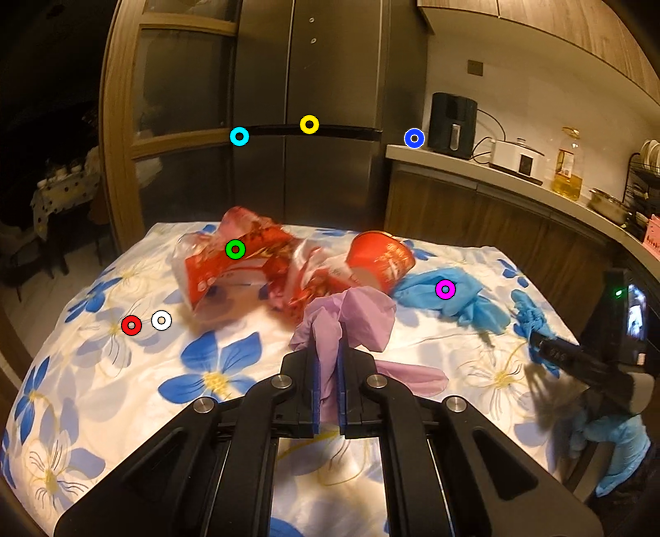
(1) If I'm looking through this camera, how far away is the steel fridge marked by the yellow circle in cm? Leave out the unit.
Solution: 79.8
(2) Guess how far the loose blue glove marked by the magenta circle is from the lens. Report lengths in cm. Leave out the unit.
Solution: 26.7
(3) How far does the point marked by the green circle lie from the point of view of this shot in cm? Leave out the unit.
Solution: 19.4
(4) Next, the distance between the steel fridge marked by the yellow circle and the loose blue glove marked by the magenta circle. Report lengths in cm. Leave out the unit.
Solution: 78.2
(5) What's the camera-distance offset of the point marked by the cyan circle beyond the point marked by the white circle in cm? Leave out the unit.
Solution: 78.3
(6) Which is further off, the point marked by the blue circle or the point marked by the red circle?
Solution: point marked by the blue circle
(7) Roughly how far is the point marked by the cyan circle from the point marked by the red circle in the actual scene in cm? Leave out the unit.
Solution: 106.4
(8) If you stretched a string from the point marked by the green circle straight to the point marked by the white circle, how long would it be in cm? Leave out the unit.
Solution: 12.1
